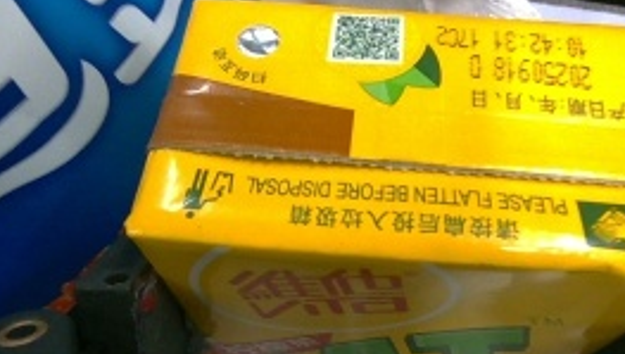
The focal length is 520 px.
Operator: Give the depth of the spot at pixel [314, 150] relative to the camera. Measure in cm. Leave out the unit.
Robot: 6.7
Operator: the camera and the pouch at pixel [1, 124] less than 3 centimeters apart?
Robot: No.
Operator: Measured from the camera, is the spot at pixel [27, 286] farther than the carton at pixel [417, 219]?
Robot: Yes.
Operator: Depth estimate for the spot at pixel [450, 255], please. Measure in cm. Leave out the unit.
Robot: 6.0
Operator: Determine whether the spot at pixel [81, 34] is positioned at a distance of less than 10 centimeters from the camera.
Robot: Yes.
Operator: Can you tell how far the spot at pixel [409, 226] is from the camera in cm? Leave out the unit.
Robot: 6.1
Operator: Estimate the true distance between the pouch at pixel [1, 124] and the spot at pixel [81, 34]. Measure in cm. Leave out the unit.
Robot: 1.8
